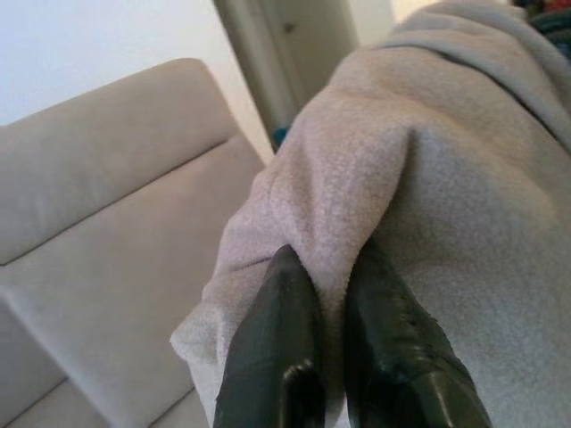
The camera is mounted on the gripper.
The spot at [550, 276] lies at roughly 3.2 inches from the camera.
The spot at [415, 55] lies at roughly 4.5 inches from the camera.
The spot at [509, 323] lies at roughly 3.3 inches from the camera.
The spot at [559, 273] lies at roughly 3.2 inches from the camera.
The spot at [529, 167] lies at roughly 3.7 inches from the camera.
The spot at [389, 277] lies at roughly 2.7 inches from the camera.
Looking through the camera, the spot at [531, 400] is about 3.3 inches away.
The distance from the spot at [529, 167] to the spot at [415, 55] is 2.0 inches.
